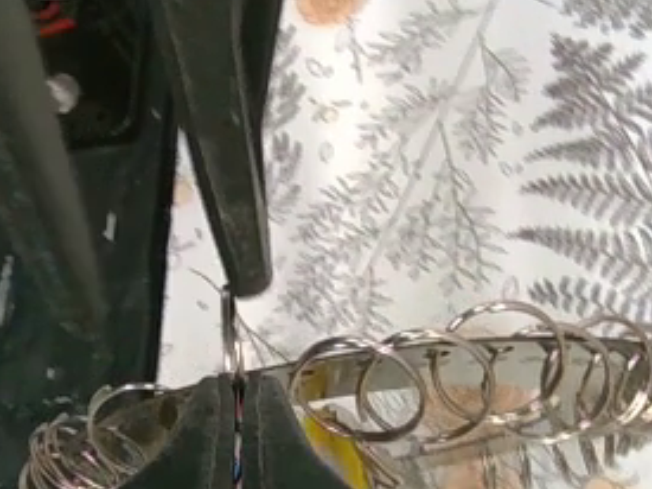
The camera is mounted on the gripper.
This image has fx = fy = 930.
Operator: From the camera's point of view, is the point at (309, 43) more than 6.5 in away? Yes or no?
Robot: yes
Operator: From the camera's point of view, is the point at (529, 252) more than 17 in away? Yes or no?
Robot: no
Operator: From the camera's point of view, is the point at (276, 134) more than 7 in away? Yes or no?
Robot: yes
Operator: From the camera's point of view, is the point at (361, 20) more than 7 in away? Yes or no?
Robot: yes
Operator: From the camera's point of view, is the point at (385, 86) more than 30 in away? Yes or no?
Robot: no
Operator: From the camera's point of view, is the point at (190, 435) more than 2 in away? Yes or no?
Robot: yes
